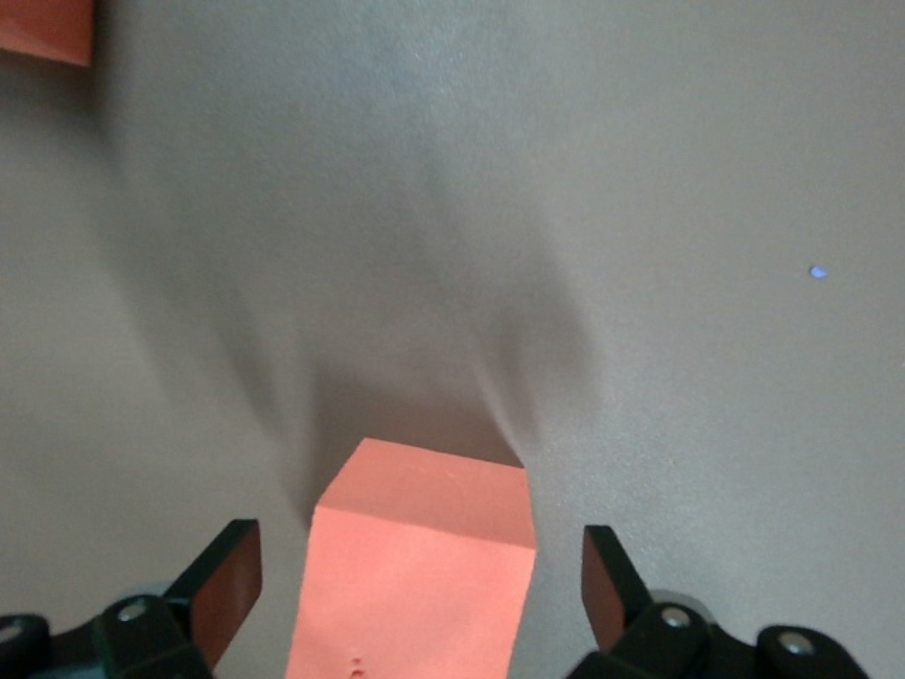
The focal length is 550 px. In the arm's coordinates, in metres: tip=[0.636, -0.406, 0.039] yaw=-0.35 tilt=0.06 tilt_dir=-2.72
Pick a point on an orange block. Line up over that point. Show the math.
Orange block: pixel (417, 566)
Where the gripper would land: (422, 552)
Offset right in the image ≈ 0.001 m
Offset up in the image ≈ 0.004 m
Image right, in the arm's axes = (cos(yaw), sin(yaw)) = (cos(-0.35), sin(-0.35)) = (0.939, -0.343)
Image up, in the arm's axes = (-sin(yaw), cos(yaw)) = (0.343, 0.939)
Move = offset right * image right + offset up * image up = 0.001 * (0.939, -0.343) + 0.004 * (0.343, 0.939) = (0.002, 0.003) m
Target = tip + move = (0.636, -0.406) + (0.002, 0.003) = (0.638, -0.403) m
Length of the move = sqrt(0.002^2 + 0.003^2) = 0.004 m
Lined up to begin with (within 0.02 m)? 0.004 < 0.02, so yes
